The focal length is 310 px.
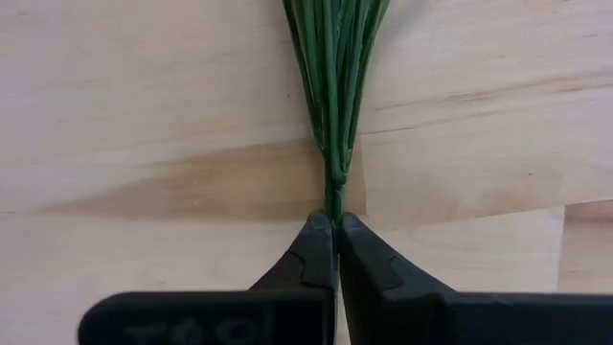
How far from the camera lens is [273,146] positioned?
10.2 centimetres

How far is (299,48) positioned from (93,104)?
0.223 feet

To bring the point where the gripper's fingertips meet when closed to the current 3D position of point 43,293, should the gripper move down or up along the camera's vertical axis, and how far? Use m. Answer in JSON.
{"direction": "down", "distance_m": 0.027}

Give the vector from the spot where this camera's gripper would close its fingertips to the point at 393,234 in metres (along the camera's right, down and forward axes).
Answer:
(0.021, 0.002, 0.003)

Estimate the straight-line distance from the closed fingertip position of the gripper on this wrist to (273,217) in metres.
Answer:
0.023

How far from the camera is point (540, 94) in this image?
0.098m

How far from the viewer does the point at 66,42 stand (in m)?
0.093

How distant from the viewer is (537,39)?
0.306ft

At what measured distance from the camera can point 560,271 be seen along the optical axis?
4.64 inches

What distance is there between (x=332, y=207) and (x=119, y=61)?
0.081m

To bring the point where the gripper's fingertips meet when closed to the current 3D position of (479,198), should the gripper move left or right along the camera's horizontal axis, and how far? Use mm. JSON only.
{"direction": "right", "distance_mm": 50}

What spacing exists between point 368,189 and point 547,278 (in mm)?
81

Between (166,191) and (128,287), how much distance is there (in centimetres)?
4.4

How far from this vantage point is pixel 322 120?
97mm

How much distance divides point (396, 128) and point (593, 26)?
0.065m

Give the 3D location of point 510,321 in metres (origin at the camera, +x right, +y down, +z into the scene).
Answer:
(0.023, 0.017, 0.036)

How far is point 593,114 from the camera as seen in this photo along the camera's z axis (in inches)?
3.95

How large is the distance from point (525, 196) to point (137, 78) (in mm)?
136

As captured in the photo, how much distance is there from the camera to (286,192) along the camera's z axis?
10.7 cm

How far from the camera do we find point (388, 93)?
97mm

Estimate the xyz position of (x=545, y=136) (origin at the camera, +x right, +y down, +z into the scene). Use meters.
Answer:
(0.079, -0.013, 0.102)

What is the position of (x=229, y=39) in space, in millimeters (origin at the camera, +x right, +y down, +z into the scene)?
(-24, -41, 93)

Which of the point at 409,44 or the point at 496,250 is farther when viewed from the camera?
the point at 496,250

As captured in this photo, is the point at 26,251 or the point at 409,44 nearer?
the point at 409,44
